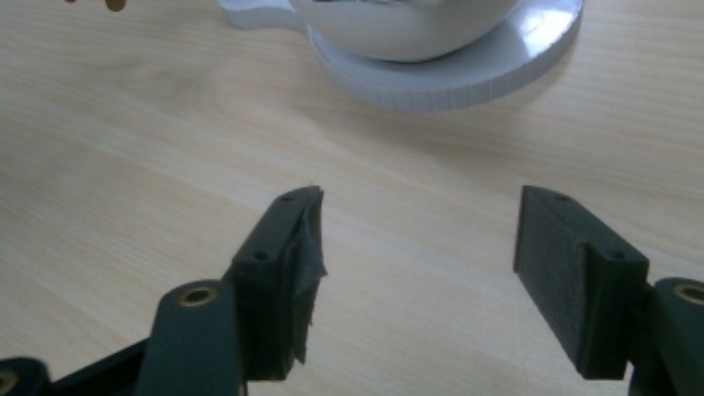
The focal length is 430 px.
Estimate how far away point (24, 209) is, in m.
0.256
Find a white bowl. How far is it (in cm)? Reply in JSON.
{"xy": [406, 32], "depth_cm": 18.9}
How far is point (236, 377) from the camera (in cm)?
5.2
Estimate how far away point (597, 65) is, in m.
0.224
